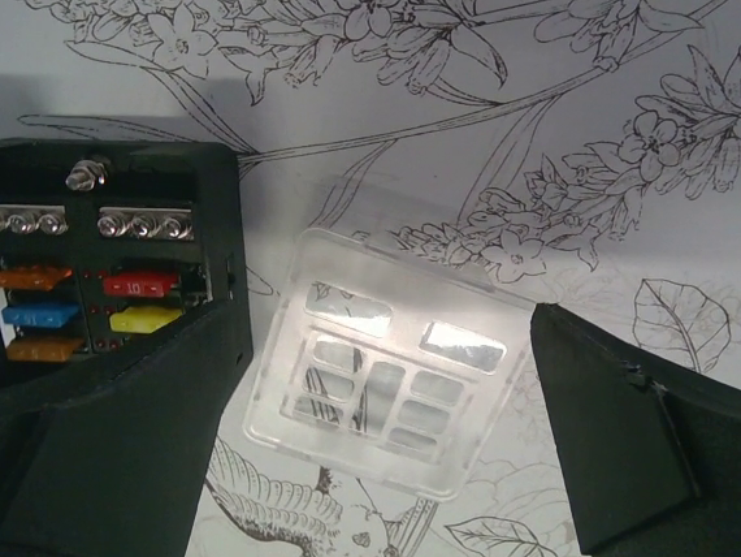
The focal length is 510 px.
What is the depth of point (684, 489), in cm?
7.4
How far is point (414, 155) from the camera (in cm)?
17.0
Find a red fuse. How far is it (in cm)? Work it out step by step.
Pixel: (131, 283)
Edge pixels: (103, 285), (174, 285)
Size in pixels = 174 - 103 = 71 px
Actual size ≈ 2.1 cm
Depth = focal length × actual size / size in pixels = 510 × 2.1 / 71 = 15.1 cm
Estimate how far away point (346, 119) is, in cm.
16.8
